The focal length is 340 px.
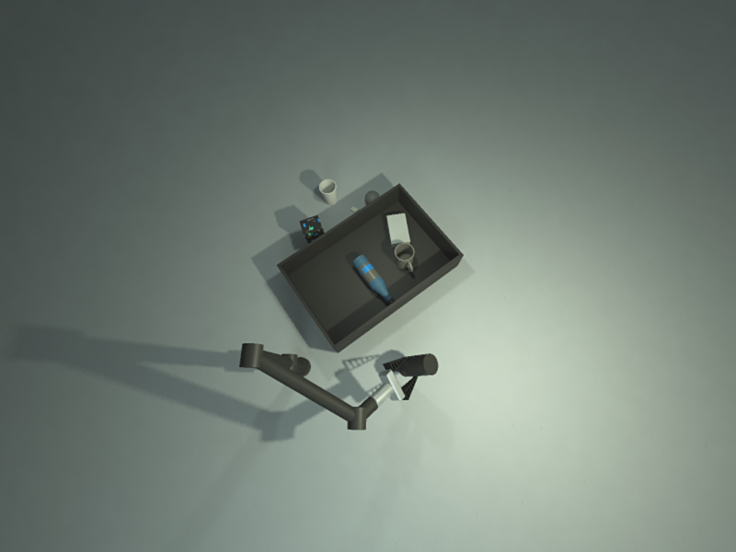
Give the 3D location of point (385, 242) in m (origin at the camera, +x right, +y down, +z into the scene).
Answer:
(0.077, -0.143, 1.468)

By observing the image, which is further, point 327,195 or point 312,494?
point 327,195

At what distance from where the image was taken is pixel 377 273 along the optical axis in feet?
4.51

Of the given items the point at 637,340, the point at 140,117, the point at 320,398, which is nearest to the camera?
the point at 320,398

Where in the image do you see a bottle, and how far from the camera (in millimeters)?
(372,278), 1358 millimeters

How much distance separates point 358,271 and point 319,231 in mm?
229

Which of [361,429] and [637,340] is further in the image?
[637,340]

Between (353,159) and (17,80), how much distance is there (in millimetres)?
1950

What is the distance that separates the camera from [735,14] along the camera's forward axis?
69.96 inches

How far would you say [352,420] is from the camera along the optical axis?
0.97 metres

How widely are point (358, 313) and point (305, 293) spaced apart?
0.762 ft

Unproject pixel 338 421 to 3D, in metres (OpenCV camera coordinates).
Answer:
(-0.109, 0.532, 1.255)

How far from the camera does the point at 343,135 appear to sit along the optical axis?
1.66 metres

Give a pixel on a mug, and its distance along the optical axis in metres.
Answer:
[404, 254], 1.442 metres

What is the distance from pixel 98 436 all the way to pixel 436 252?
1.47 m

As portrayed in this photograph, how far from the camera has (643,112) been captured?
161.4 cm

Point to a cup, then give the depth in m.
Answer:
[328, 188], 1.504 m

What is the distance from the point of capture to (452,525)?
1.14 meters

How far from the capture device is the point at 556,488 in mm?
1154

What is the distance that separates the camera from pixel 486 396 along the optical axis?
125.6 centimetres
